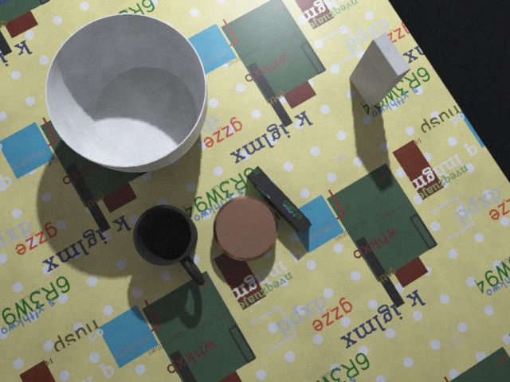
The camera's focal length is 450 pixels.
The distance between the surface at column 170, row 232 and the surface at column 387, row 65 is 34.6 centimeters.
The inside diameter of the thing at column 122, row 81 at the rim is 18.2 centimeters.
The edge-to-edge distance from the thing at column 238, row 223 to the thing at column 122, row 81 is 8.2 centimeters.
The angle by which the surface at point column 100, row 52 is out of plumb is 11 deg.
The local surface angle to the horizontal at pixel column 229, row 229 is 0 deg.
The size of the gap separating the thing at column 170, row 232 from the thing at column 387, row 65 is 29.3 centimeters.
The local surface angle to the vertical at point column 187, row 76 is 23 deg.
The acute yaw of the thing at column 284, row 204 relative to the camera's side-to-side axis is 47 deg.
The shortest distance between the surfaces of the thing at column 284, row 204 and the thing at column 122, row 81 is 8.0 centimeters.
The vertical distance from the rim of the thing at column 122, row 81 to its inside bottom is 10.5 centimeters.
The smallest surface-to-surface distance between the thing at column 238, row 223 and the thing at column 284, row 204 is 0.5 centimeters.
